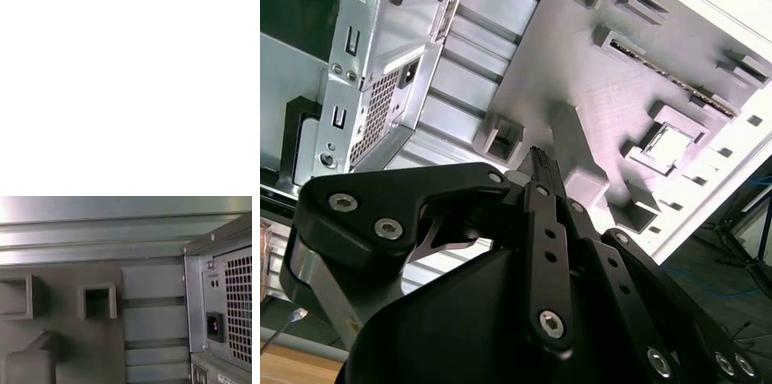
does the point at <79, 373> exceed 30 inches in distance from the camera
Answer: no
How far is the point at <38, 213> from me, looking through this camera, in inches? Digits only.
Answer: 13
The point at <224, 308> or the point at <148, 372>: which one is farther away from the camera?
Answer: point at <148, 372>
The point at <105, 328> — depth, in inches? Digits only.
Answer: 13
